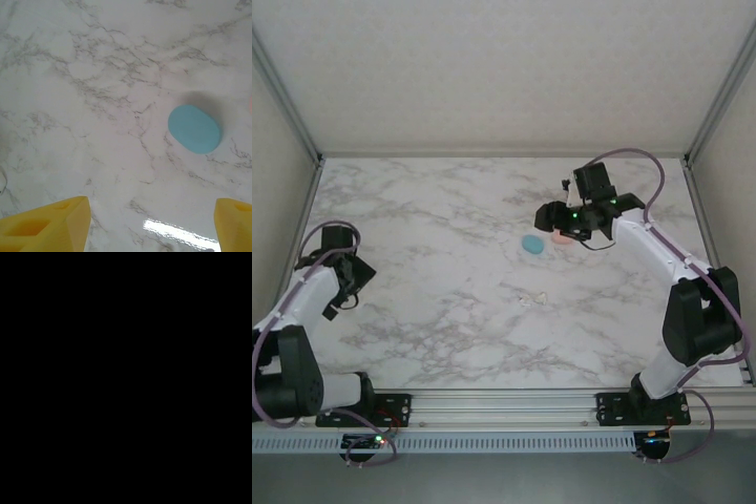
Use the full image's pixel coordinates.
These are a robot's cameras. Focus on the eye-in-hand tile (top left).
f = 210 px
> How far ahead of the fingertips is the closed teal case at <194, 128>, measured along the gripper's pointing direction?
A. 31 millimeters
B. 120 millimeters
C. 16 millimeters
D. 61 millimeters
B.
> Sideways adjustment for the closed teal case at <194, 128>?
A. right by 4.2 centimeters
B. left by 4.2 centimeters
A.
